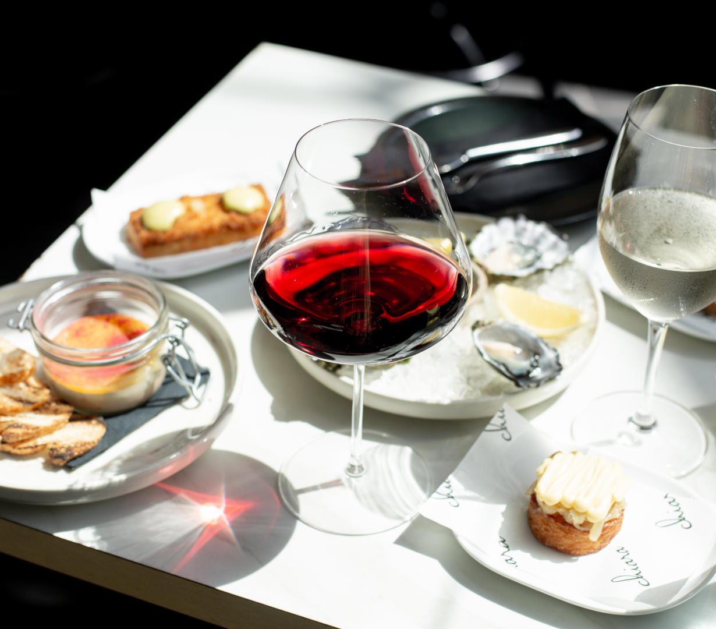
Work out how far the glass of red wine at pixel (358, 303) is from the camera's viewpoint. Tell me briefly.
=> About 58.6 cm from the camera.
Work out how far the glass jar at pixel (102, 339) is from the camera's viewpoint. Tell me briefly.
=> About 69.9 cm from the camera.
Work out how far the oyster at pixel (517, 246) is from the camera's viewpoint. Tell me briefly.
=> About 80.5 cm from the camera.
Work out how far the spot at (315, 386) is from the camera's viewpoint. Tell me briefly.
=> About 73.2 cm from the camera.
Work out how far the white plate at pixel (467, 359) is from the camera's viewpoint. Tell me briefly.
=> About 73.1 cm from the camera.
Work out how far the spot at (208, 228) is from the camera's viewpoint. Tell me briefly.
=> About 85.2 cm from the camera.
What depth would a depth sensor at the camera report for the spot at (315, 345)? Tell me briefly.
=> Approximately 59.5 cm.
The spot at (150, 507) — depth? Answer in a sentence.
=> I'd estimate 65.4 cm.
